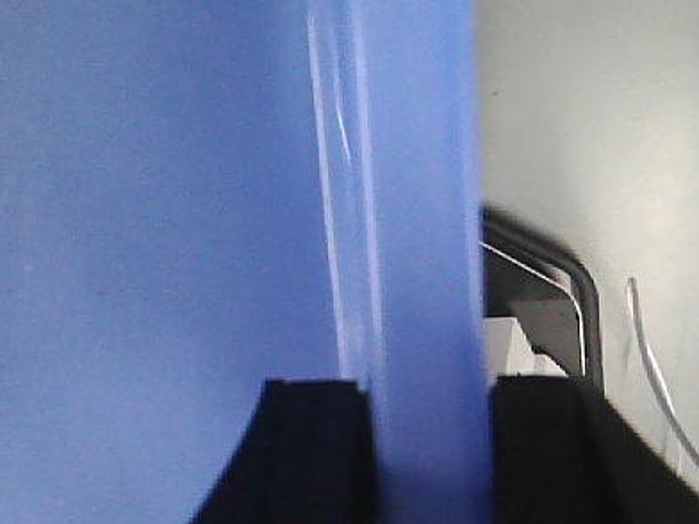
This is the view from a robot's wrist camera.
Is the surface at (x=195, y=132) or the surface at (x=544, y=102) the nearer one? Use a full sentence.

Of the surface at (x=195, y=132) and the surface at (x=544, y=102), nearest the camera position is the surface at (x=195, y=132).

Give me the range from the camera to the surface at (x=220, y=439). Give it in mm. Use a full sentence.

Along the camera's viewing axis, the surface at (x=220, y=439) is 211 mm out.

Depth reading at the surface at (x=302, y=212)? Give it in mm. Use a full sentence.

The surface at (x=302, y=212) is at a depth of 197 mm.

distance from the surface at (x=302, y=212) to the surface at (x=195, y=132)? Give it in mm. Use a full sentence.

The direct distance between the surface at (x=302, y=212) and the surface at (x=195, y=132) works out to 29 mm.

